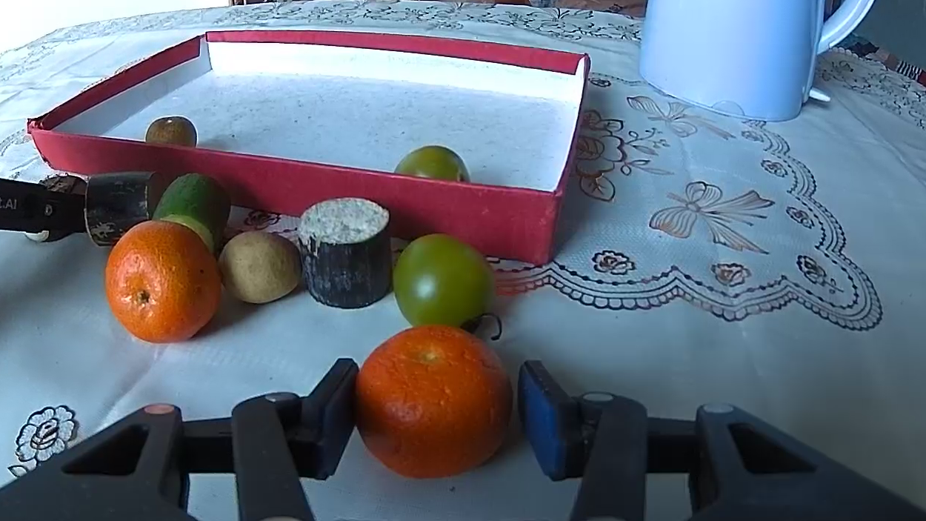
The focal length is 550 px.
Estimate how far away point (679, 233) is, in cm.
23.8
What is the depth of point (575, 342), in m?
0.185
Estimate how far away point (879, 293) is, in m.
0.199
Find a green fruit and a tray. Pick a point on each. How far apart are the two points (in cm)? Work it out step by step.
Green fruit: at (444, 282), depth ≈ 17.4 cm
Tray: at (300, 118), depth ≈ 33.9 cm
Gap in the image plane ≈ 12.8 cm
Depth gap = 33.9 - 17.4 = 16.5 cm
Distance = √(gap in the image plane² + depth gap²) = √(12.8² + 16.5²) = 20.9 cm
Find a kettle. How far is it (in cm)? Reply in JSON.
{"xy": [736, 32], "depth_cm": 34.7}
